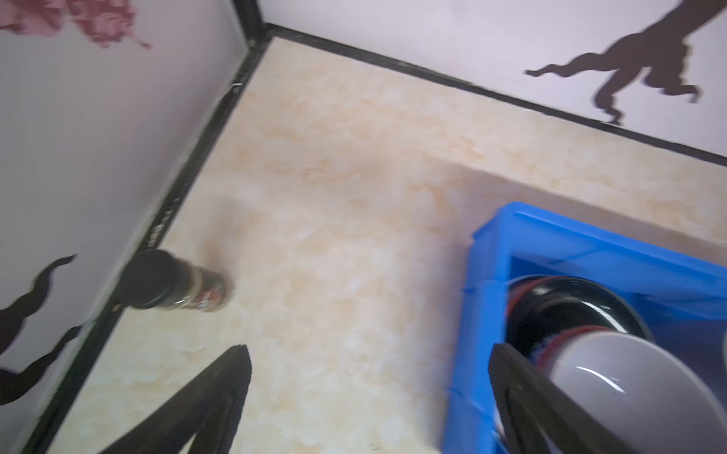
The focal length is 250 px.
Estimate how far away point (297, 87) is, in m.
0.388
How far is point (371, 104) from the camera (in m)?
0.389
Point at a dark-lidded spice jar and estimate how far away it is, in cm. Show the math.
Pixel: (160, 281)
Edges: (172, 309), (174, 257)
Apparent span = √((174 − 172)² + (309 − 257)²) = 52 px
Physical span ≈ 3.9 cm
Depth = focal length × physical span ÷ apparent span = 250 × 3.9 ÷ 52 = 18.8 cm
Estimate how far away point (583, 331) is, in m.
0.210
